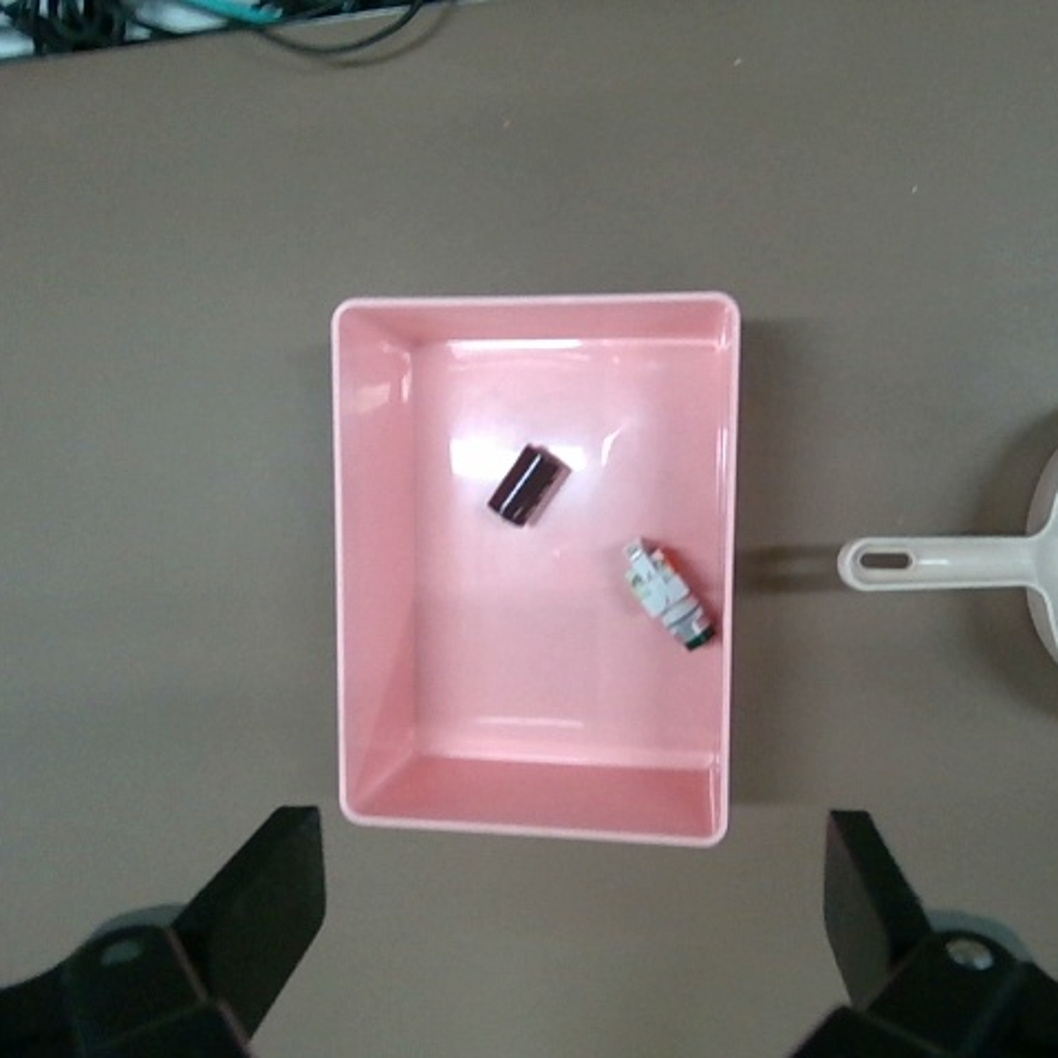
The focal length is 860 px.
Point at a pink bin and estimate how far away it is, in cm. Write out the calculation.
Location: (516, 699)
Endpoints: (338, 569), (730, 569)
Apparent span = 730 - 338 = 392 px
True span ≈ 25.9 cm
Depth = focal length * true span / apparent span = 860 * 25.9 / 392 = 56.8 cm
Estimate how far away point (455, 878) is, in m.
0.631
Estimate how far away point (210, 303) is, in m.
0.624
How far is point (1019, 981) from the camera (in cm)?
10.0
